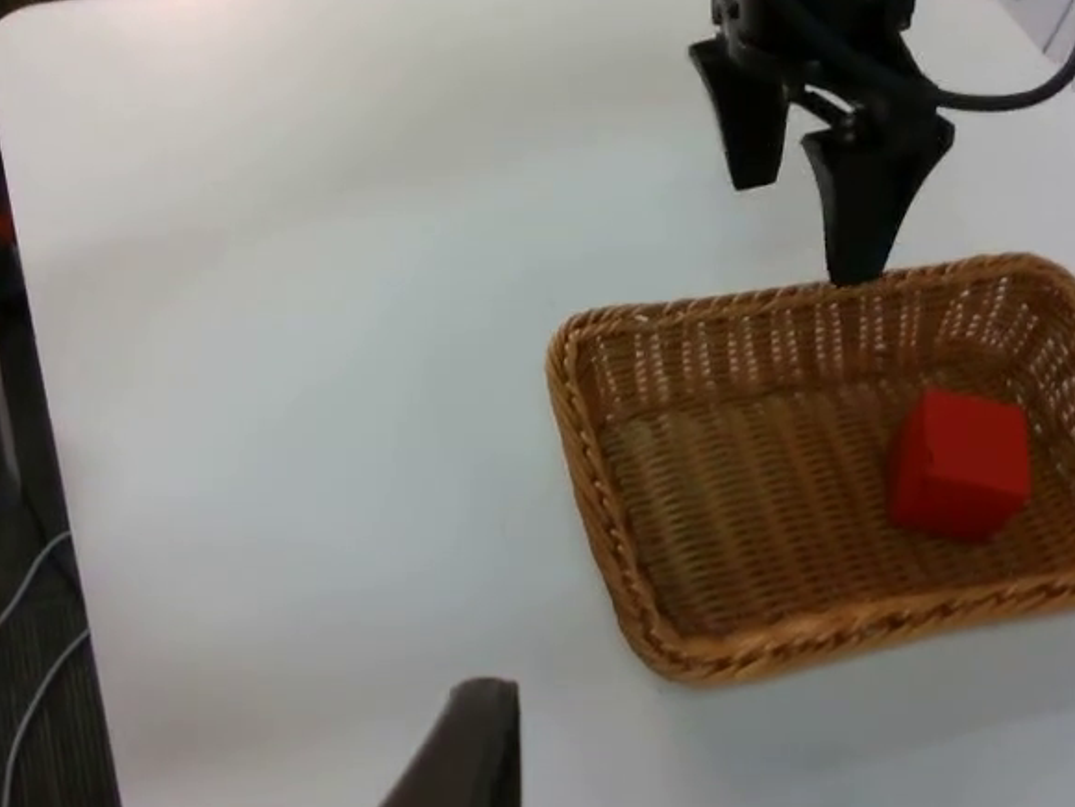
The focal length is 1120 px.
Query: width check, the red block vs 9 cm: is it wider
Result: No
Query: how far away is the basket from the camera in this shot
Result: 59.3 cm
